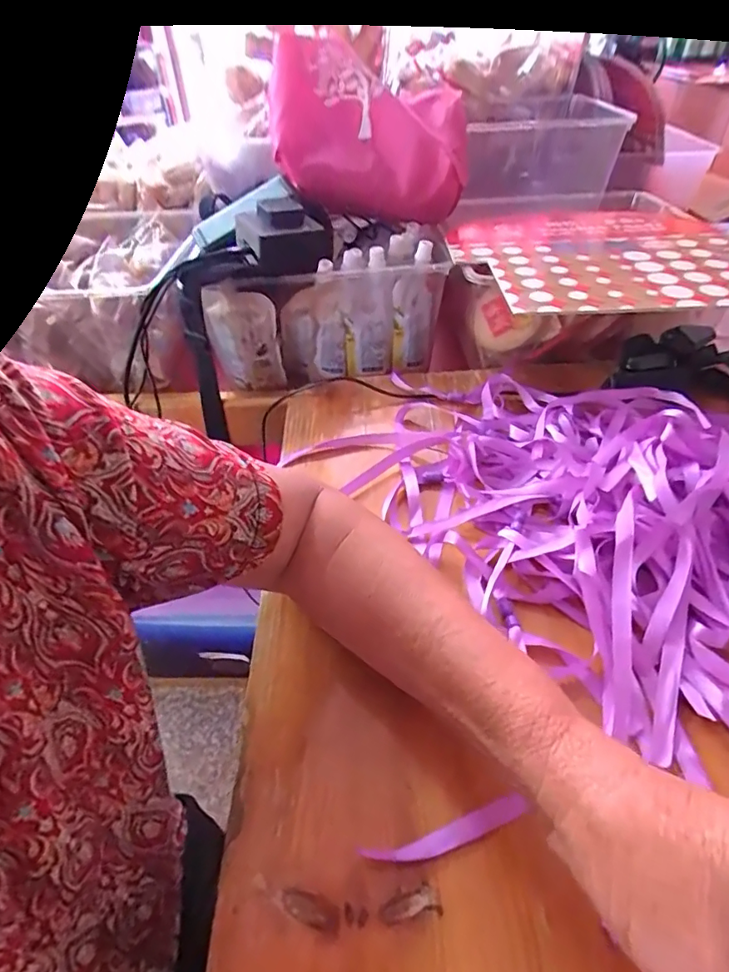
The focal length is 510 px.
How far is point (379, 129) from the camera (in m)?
0.585
